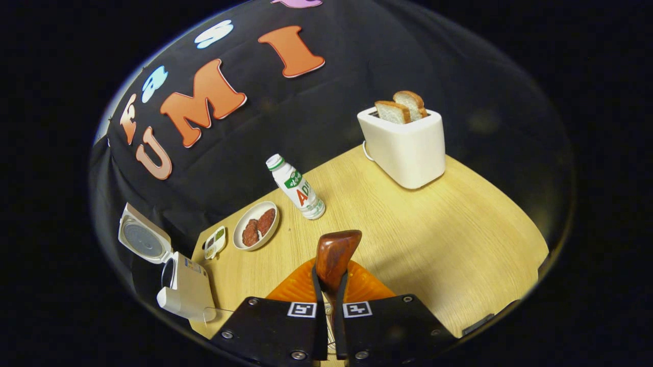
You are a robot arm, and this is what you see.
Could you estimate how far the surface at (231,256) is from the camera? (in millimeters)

429 mm

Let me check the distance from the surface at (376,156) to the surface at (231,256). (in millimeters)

571 mm

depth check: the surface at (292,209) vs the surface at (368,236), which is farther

the surface at (292,209)

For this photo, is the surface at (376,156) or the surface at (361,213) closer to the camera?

the surface at (361,213)

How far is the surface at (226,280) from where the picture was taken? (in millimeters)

350 mm

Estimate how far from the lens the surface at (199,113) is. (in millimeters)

426 mm

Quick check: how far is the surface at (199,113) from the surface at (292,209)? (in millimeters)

569 mm

